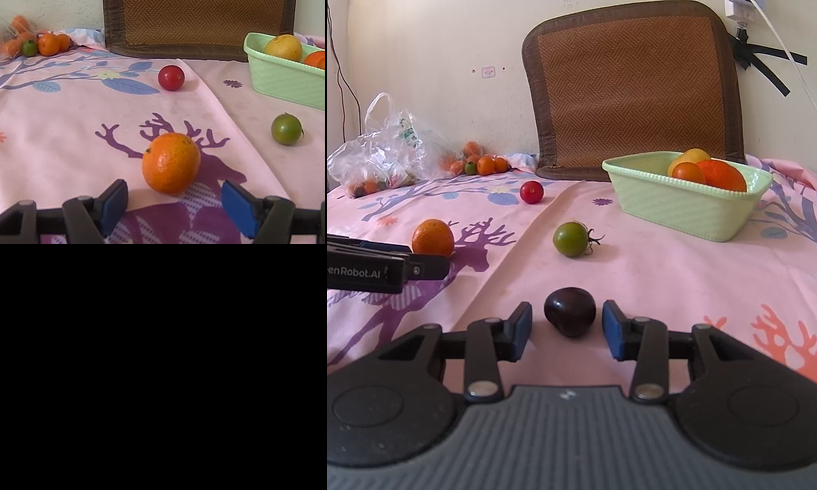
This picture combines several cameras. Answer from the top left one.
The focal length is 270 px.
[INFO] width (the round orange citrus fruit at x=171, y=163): 1.4 inches
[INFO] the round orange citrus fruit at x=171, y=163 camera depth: 5.9 inches
